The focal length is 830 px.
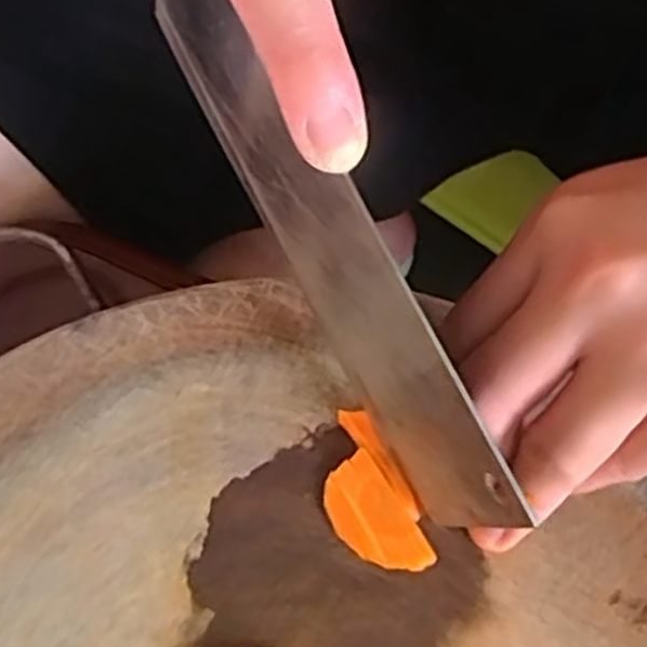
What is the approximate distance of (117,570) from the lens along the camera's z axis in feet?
0.869

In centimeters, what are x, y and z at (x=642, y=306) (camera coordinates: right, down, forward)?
(7.0, -0.4, 17.7)

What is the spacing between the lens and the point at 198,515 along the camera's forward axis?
26.6cm

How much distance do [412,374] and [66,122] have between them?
0.235 m

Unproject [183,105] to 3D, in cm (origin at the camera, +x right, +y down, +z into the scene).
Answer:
(-6.4, -10.2, 39.5)

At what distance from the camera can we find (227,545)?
0.865 ft

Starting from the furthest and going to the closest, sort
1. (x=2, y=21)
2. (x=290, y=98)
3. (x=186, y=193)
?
(x=186, y=193), (x=2, y=21), (x=290, y=98)

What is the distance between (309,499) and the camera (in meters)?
0.263

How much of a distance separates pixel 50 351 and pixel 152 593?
83 mm

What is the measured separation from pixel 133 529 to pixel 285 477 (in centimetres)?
4.8

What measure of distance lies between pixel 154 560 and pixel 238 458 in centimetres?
3.9

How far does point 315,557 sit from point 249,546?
0.021 metres

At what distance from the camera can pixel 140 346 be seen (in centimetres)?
27.9

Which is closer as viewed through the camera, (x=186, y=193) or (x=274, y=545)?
(x=274, y=545)

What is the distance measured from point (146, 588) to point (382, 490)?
77mm

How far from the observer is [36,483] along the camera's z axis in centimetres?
27.2

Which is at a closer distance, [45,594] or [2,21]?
[45,594]

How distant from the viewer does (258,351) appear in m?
0.274

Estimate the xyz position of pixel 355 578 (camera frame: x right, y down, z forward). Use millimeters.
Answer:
(10, 77, 256)

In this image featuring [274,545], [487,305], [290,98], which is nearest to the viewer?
[290,98]

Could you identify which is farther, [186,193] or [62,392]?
[186,193]

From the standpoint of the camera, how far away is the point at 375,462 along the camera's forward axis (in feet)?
0.843

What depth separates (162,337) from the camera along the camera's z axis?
0.915 ft
